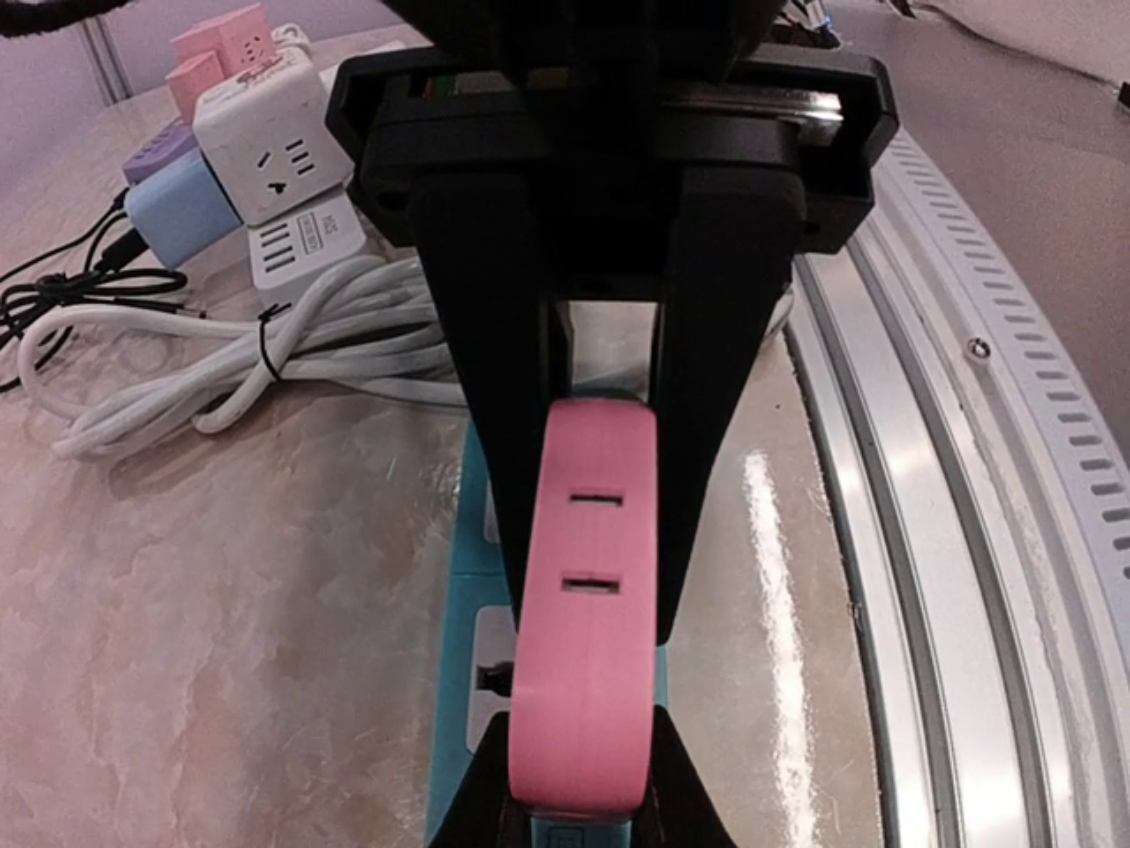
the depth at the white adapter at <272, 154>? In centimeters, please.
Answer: ~21.8cm
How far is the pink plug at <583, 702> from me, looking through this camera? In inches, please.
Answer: ~2.6in
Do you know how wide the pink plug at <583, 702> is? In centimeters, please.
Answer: ~1.6cm
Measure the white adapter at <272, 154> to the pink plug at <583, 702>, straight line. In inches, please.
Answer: ~9.5in
